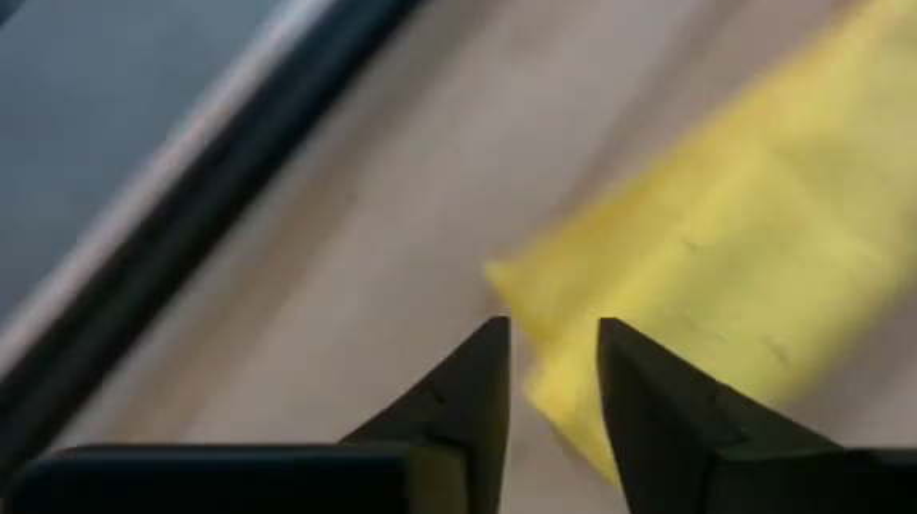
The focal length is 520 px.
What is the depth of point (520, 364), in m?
0.16
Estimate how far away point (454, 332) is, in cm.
16.5
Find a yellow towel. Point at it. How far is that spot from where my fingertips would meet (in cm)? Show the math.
Where the fingertips would meet: at (563, 344), depth ≈ 11.0 cm
Yellow towel: at (751, 251), depth ≈ 14.6 cm
Forward = object depth - fingertip depth = 14.6 - 11.0 = 3.6 cm
Right of the fingertips ≈ 5.7 cm
Down from the fingertips ≈ -2.0 cm
Straight-line distance = √(forward² + right² + down²) = √(3.6² + 5.7² + (-2.0)²) = 7.0 cm
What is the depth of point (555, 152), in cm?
16.9
